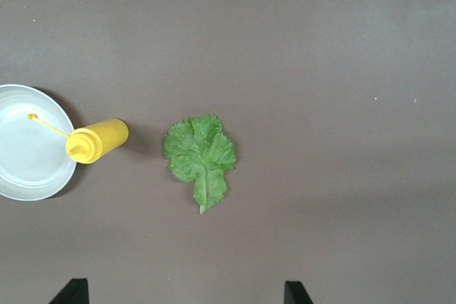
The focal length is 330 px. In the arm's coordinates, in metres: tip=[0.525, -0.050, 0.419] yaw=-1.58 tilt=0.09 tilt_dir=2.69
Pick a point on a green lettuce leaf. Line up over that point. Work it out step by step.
Green lettuce leaf: pixel (198, 151)
Where the gripper would land: (212, 155)
Error right in the picture ≈ -0.023 m
Error up in the picture ≈ 0.007 m
Picture right, in the arm's axes = (cos(yaw), sin(yaw)) = (cos(-1.58), sin(-1.58)) = (-0.009, -1.000)
Picture up, in the arm's axes = (-sin(yaw), cos(yaw)) = (1.000, -0.009)
Move = error right · picture right + error up · picture up = -0.023 · (-0.009, -1.000) + 0.007 · (1.000, -0.009) = (0.007, 0.023) m
Goal = tip + move = (0.525, -0.050) + (0.007, 0.023) = (0.532, -0.027) m
Distance to move = √(0.007² + 0.023²) = 0.024 m
Lined up to begin with (within 0.02 m)? 0.024 ≥ 0.02, so no
